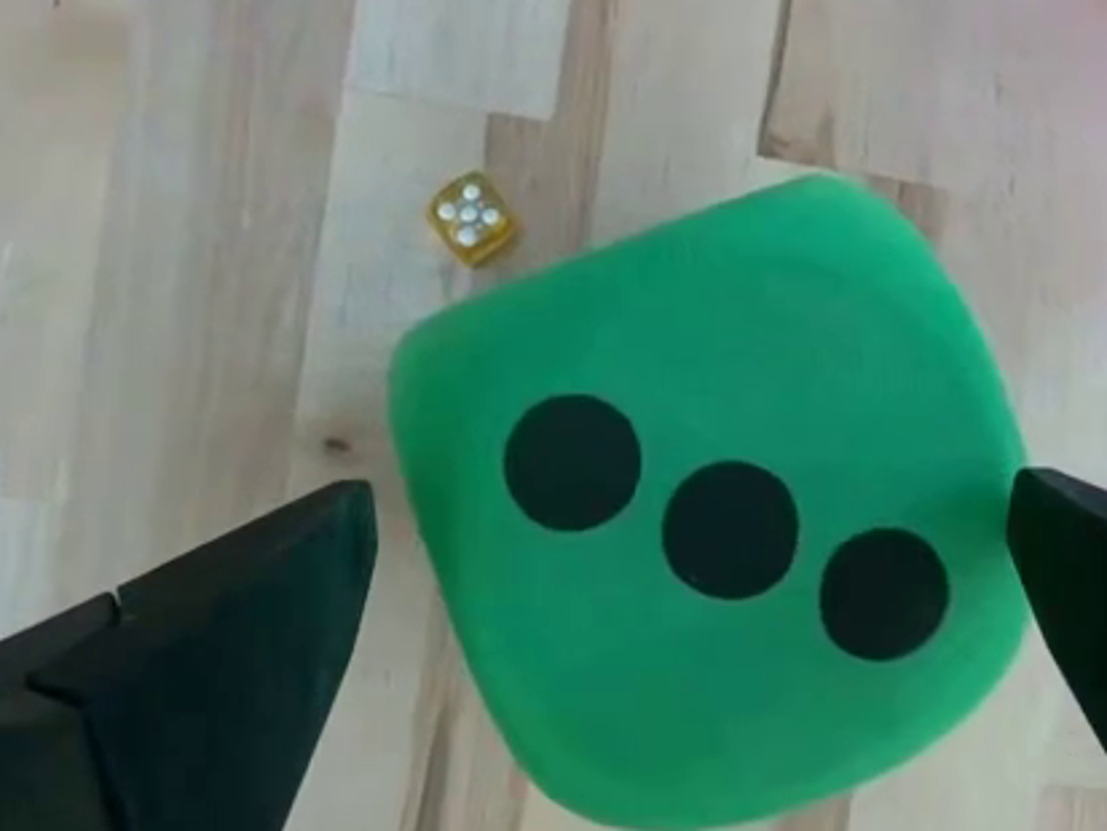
Q: If the tiny yellow die at (x=470, y=218) were knocked directly away from the green die at (x=708, y=446), would it slide toward the right or left edge of the picture?
(A) left
(B) right
A: (A) left
Q: Reading the picture like a line of English text, which of the tiny yellow die at (x=470, y=218) or the green die at (x=708, y=446) would you reach last?
(A) the tiny yellow die
(B) the green die
A: (B) the green die
